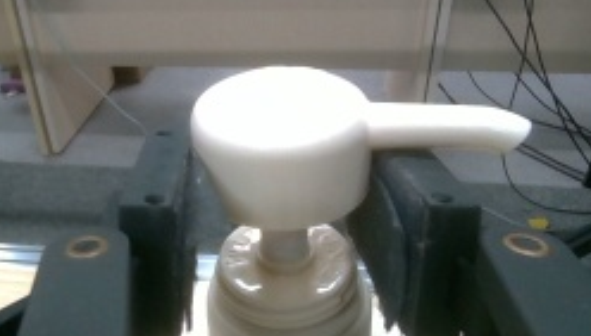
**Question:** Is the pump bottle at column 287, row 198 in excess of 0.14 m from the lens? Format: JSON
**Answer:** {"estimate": false}

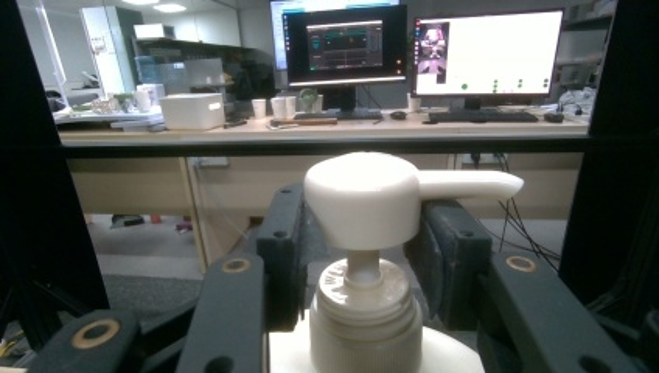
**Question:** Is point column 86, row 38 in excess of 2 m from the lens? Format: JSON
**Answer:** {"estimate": true}

